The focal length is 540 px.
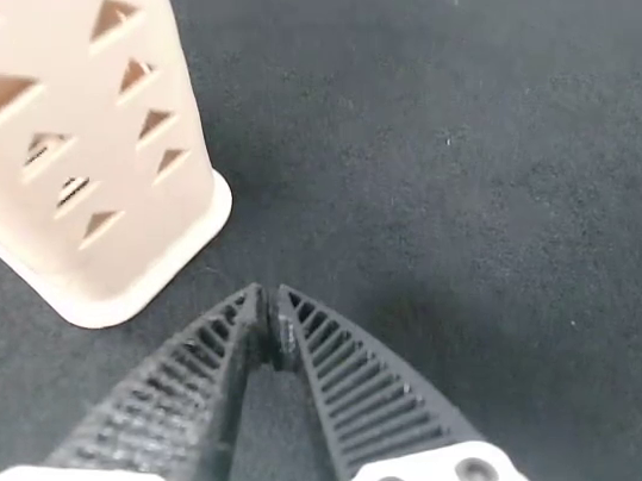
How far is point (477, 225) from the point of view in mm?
189

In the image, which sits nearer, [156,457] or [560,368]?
[156,457]

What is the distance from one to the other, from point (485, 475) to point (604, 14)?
231mm

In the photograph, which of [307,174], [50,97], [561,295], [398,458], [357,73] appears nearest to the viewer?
[398,458]

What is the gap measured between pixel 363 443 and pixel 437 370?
0.08 metres

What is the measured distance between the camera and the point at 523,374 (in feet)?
0.54

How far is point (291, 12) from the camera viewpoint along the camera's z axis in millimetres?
240

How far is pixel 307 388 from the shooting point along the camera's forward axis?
103 mm

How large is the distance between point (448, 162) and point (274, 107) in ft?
0.23

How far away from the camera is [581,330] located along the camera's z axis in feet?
0.56

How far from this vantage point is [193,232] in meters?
0.18

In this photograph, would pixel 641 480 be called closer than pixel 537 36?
Yes

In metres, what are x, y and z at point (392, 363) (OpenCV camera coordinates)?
(0.014, 0.023, 0.103)

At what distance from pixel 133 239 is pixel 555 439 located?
13.3 centimetres

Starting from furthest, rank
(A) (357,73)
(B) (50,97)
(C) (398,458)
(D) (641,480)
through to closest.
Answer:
(A) (357,73)
(D) (641,480)
(B) (50,97)
(C) (398,458)

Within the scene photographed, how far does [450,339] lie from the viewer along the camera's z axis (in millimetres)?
170

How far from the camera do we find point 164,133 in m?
0.14

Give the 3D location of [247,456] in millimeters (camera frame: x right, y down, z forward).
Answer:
(-21, 61, 154)

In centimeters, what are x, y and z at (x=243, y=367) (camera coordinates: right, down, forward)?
(-1.6, 2.6, 11.3)

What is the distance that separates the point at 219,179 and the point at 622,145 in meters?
0.15

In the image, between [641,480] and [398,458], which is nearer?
[398,458]

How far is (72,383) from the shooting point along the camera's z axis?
6.43 inches

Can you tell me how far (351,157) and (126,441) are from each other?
139 mm
